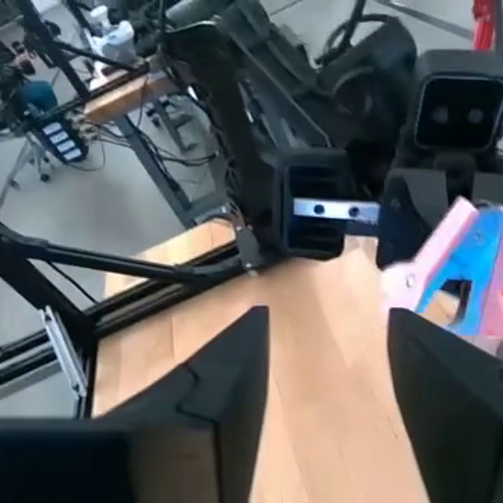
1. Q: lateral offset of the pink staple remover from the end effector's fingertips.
0.053 m right
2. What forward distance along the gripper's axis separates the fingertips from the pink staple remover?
~0.058 m
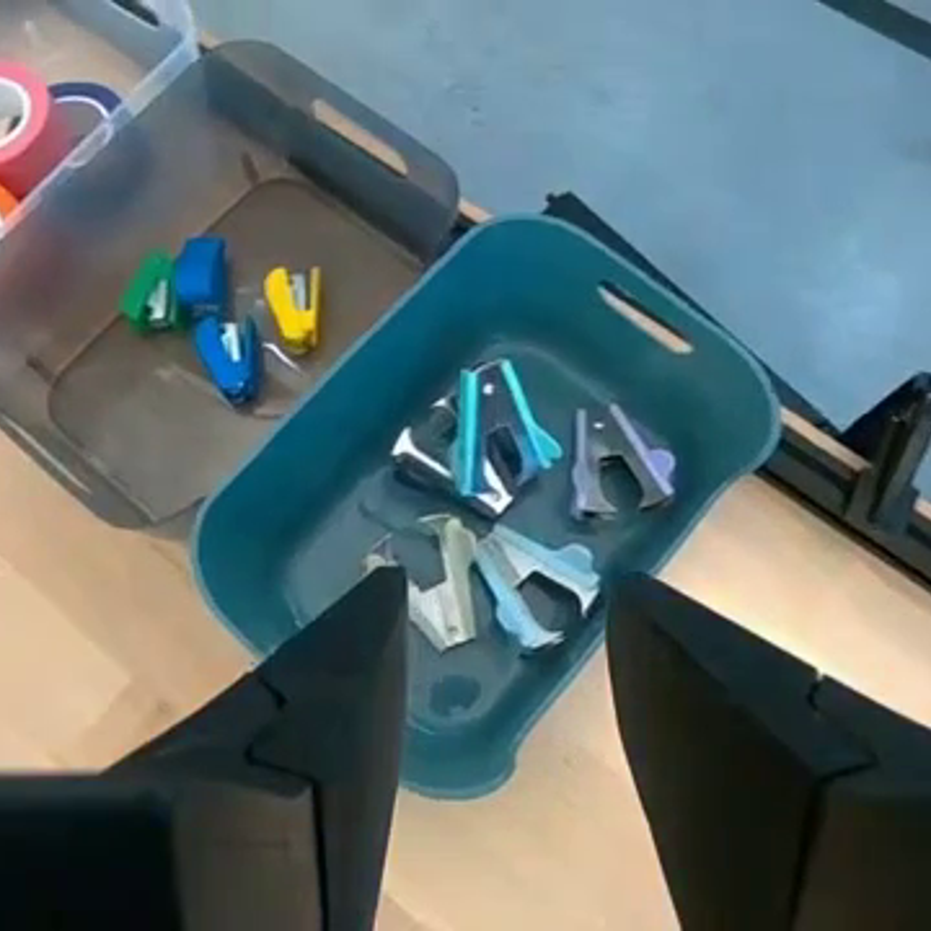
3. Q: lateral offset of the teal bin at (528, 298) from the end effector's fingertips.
0.030 m right
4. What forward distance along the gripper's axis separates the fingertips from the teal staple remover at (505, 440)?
~0.259 m
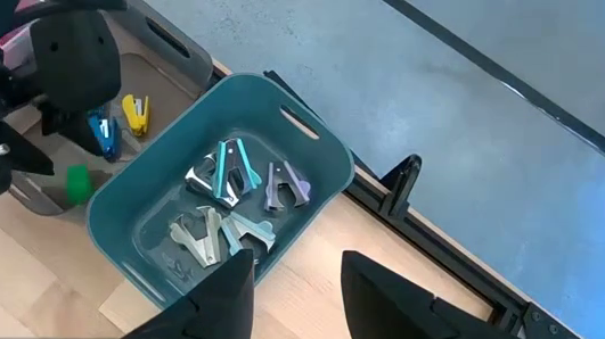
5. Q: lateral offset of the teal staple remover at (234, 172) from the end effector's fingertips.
0.042 m left
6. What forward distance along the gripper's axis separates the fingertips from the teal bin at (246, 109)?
~0.278 m
